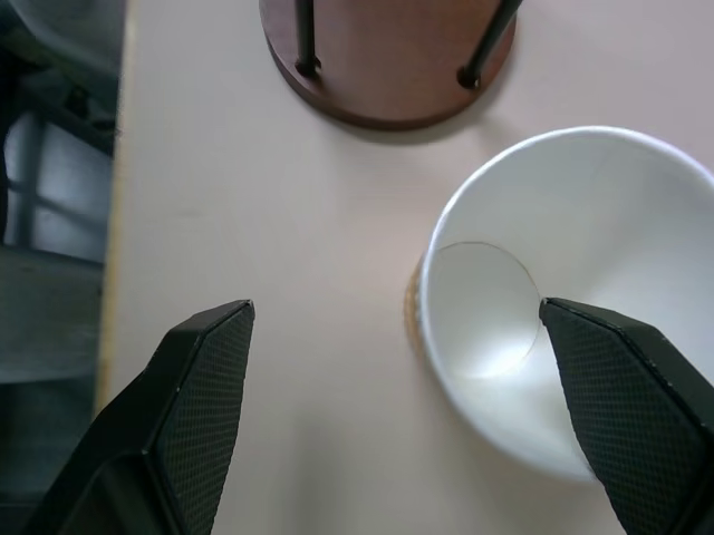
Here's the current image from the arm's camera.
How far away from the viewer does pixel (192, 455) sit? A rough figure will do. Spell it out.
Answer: Seven centimetres
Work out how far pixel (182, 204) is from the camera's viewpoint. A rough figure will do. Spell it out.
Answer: Seventeen centimetres
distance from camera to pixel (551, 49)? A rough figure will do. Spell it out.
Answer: Twenty centimetres
